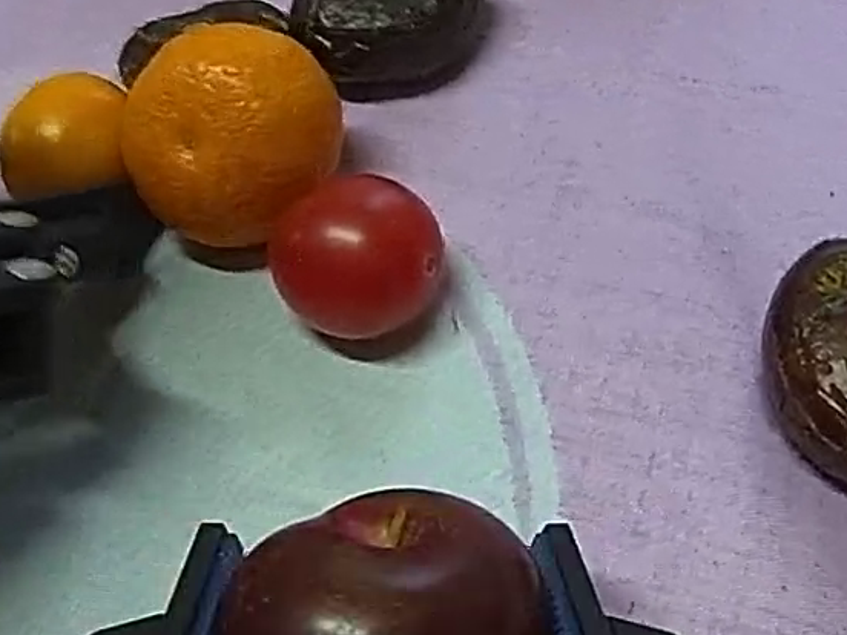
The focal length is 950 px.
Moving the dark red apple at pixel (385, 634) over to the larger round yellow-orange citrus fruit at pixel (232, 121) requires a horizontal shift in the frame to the left.
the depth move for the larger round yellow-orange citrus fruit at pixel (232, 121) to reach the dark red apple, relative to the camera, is closer
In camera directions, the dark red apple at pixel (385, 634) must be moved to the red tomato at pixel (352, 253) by 6 mm to the left, 42 mm up and 67 mm forward.
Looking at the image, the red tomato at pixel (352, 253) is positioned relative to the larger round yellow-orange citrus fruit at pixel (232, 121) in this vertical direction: down.
